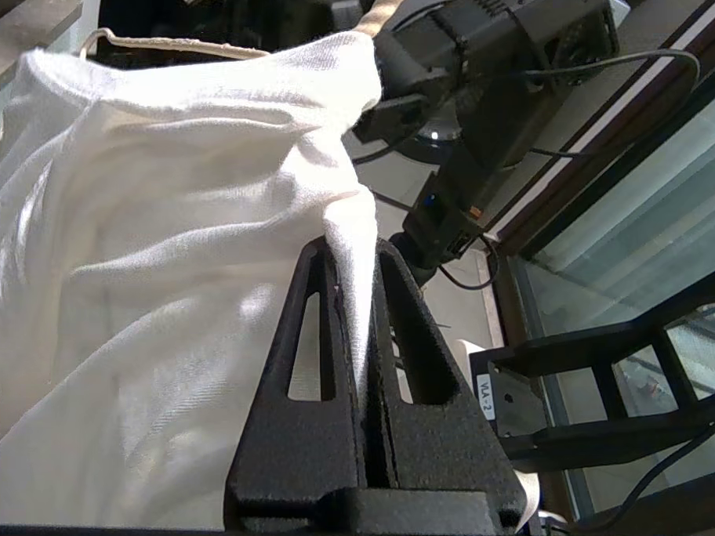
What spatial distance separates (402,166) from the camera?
173.4 cm

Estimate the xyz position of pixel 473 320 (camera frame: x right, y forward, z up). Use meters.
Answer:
(0.356, 1.629, -0.165)

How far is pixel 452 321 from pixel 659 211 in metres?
0.638

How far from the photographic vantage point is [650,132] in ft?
4.819

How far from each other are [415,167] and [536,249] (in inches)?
19.74

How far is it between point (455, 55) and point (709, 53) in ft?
4.215

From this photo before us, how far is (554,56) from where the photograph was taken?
448 mm

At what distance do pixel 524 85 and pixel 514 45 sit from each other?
5.3 cm

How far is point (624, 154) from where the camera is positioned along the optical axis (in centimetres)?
154.3

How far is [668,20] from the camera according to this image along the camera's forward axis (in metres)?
1.384

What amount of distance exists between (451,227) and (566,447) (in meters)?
0.339

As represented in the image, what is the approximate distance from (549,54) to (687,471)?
1.176 metres

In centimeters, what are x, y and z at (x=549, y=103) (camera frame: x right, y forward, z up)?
(17.1, 47.9, 14.9)

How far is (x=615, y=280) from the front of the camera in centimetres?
159.0

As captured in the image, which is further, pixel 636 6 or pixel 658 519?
pixel 636 6

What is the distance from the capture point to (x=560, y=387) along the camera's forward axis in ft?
4.594

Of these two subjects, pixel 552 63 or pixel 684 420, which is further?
pixel 552 63

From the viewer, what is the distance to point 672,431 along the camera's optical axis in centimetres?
35.2

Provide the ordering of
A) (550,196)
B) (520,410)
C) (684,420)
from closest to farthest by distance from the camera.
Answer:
1. (684,420)
2. (520,410)
3. (550,196)

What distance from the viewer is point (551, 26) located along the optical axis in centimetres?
41.6

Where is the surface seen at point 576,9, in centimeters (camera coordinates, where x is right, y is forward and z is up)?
(17.1, 42.0, 20.4)

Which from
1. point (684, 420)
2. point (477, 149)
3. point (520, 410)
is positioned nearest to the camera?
point (684, 420)

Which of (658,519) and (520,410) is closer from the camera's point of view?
(520,410)
